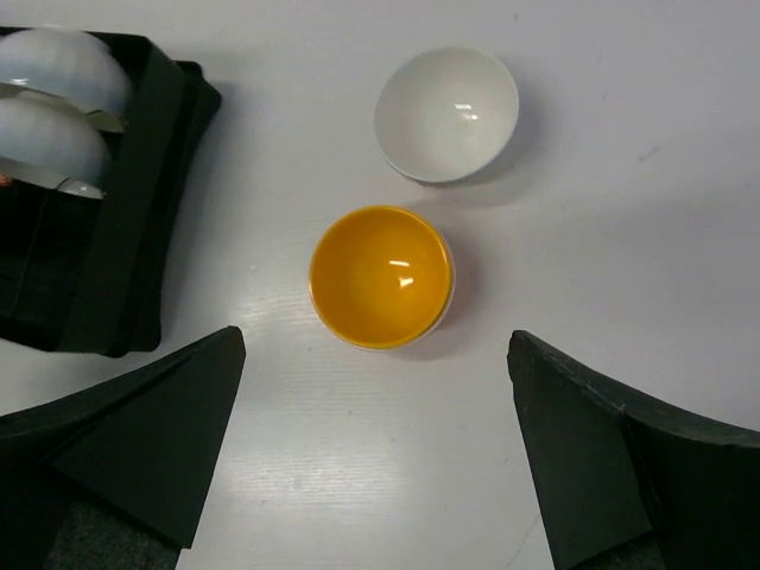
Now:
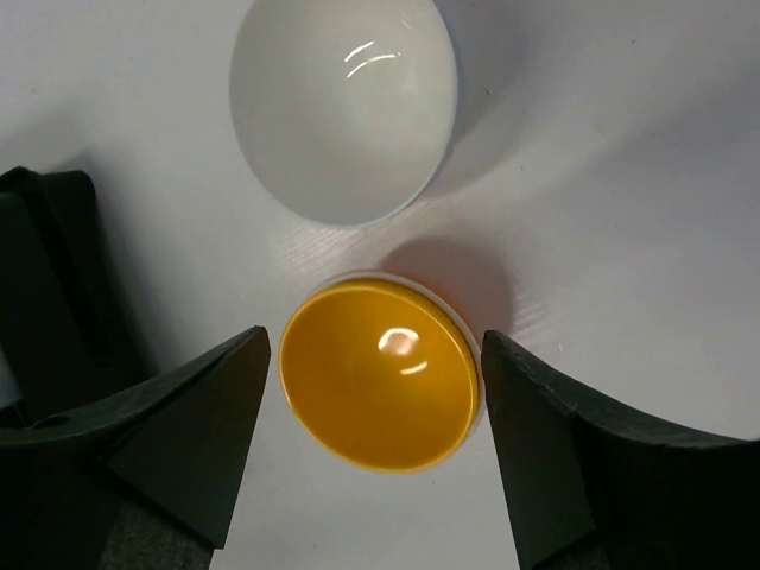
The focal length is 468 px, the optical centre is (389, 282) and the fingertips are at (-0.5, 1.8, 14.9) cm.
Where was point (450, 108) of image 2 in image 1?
[492, 155]
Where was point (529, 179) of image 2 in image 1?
[515, 221]
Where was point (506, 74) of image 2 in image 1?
[527, 158]
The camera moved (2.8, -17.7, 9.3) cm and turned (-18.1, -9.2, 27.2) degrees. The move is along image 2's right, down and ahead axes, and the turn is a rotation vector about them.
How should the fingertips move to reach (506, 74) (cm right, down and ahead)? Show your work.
Same point in image 1: (527, 158)
Lens distortion: small
With the camera's turn undone = (527, 158) rotated by (18.1, 9.2, -27.2) degrees = (513, -115)
Shift in y = -115 - 74 = -189 px
Pixels from centre = -115 - 282 = -397 px
Depth = (focal length · move down - pixels from centre · move ahead) / shift = (468 · (-17.7) - (-397) · 9.3) / (-189) = (-8283.6 - (-3692.1)) / (-189) = -4591.5 / (-189) = 24.3 cm
Right of the camera = (x - centre x) · depth / focal length = (506 - 389) · 24.3 / 468 = 6.1 cm
Down from the camera = (y - centre y) · depth / focal length = (74 - 282) · 24.3 / 468 = -10.8 cm
From the fingertips = (right, down, depth) - fingertips = (6.1, -10.8, 24.3) - (-0.5, 1.8, 14.9) = (6.6, -12.6, 9.4) cm
Between the fingers? no
